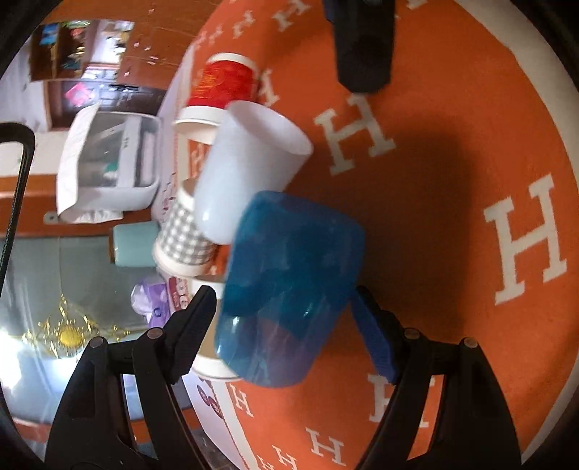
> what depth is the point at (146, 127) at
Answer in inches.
19.2 inches
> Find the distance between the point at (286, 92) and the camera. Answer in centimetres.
15.9 centimetres
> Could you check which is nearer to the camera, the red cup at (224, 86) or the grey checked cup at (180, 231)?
The red cup
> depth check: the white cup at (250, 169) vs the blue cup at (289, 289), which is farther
The white cup
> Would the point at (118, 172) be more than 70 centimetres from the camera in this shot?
No
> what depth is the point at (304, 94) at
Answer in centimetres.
14.6 centimetres
